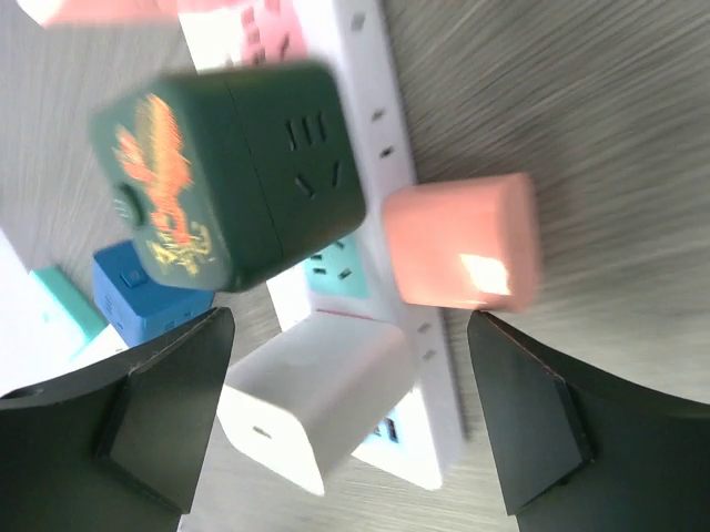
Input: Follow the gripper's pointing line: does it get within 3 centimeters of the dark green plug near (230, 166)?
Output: no
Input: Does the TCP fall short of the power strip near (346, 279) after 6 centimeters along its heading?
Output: no
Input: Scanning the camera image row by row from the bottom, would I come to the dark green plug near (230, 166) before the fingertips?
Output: no
